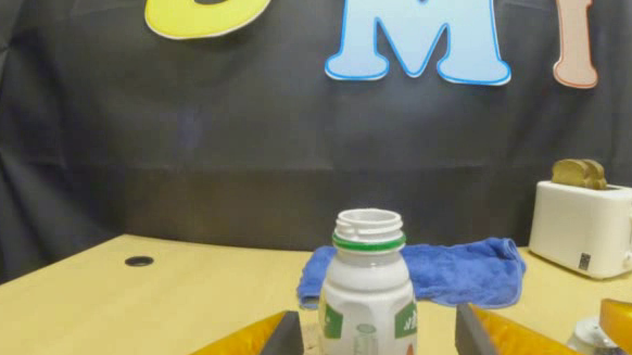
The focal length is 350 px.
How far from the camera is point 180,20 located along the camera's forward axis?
0.68m

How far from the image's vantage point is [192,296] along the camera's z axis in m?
0.48

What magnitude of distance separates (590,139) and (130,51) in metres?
1.10

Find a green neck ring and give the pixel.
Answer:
(370,246)

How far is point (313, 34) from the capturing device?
2.152 feet

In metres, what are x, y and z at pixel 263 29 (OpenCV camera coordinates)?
(-0.121, -0.349, 0.668)

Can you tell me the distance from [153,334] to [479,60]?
773 millimetres

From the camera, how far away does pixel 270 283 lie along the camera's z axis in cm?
54.3

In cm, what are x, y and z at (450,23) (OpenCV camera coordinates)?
(27.0, -36.7, 61.7)

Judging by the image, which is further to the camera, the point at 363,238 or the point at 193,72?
the point at 193,72

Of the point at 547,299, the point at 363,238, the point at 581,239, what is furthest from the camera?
the point at 581,239

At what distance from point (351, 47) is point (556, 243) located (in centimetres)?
60.1

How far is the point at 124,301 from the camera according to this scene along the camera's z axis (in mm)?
433

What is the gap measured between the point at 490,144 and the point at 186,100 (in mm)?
643

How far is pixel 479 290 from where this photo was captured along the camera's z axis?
441 millimetres

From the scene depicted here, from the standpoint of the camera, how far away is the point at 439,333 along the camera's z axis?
36.3 cm

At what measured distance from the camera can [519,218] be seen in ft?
2.09

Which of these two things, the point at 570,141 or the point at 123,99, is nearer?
the point at 570,141
